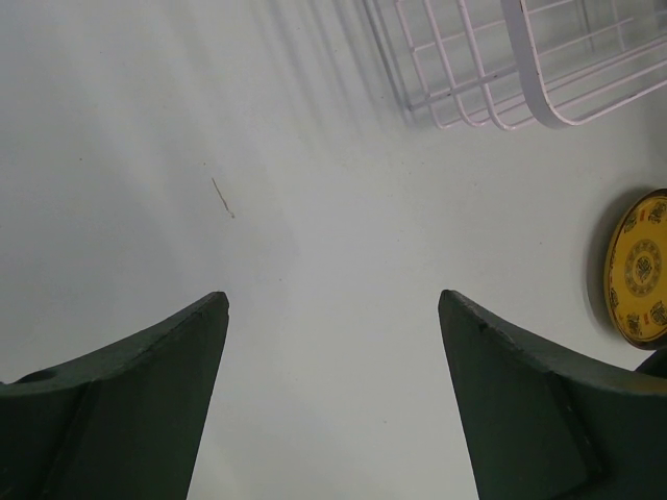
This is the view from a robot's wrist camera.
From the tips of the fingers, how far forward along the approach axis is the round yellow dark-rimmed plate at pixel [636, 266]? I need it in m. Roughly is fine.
0.14m
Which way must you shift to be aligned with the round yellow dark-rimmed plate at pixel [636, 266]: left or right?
Right
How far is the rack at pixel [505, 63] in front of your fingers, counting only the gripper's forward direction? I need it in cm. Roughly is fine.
22cm
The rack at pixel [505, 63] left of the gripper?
No
